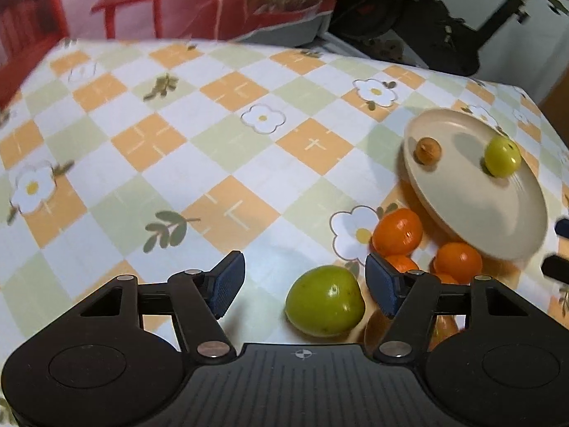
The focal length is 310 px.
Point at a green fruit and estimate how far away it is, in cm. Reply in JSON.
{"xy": [325, 303], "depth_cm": 16.8}
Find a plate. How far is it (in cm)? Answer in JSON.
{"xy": [500, 216], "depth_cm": 28.7}
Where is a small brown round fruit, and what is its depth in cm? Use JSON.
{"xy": [429, 150], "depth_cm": 28.8}
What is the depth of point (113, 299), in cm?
8.1
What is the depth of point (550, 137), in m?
0.44
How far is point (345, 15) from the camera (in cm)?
125.1
